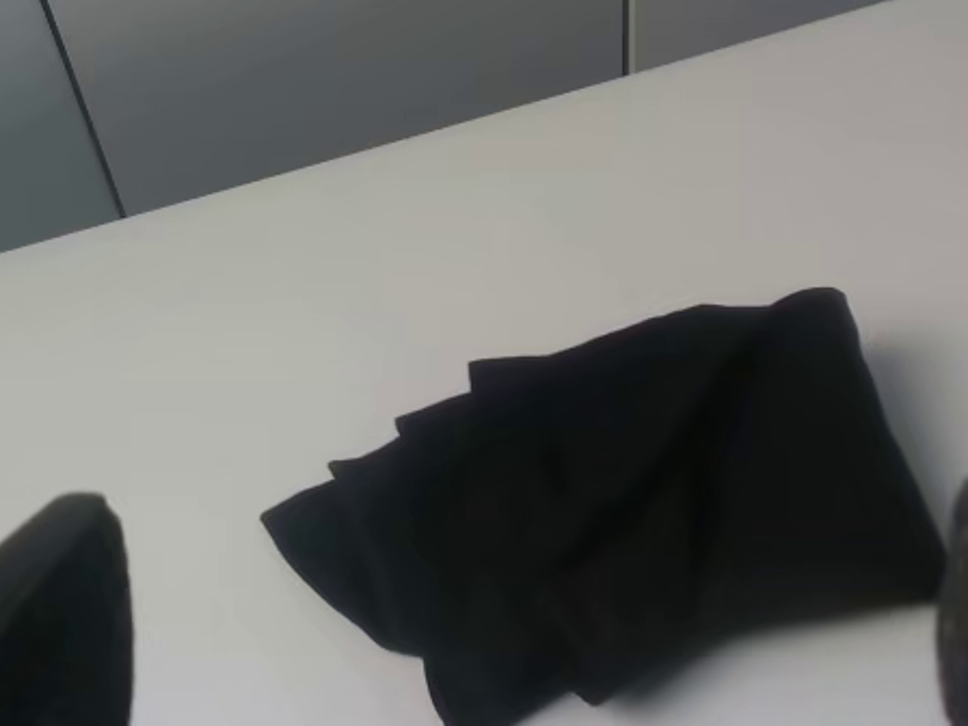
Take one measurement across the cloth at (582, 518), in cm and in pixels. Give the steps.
Actual size ≈ 25.8 cm
Endpoints: (326, 598), (885, 424)
Apparent size = √((885 − 326)² + (598 − 424)²) = 585 px
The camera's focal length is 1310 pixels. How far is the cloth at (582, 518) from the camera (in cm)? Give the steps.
Distance = focal length × actual size / apparent size = 1310 × 25.8 / 585 = 57.8 cm
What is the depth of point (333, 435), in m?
0.654
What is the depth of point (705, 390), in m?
0.587
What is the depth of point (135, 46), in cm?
86.7
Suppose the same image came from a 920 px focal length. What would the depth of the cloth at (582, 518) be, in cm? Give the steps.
Distance = focal length × actual size / apparent size = 920 × 25.8 / 585 = 40.6 cm
